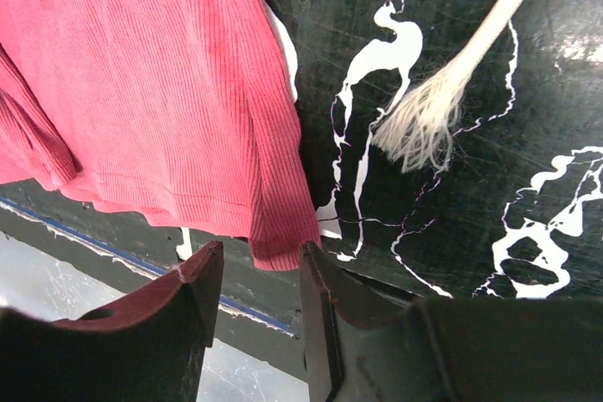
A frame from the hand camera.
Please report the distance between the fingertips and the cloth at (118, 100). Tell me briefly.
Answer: I'd put it at 0.099 m.
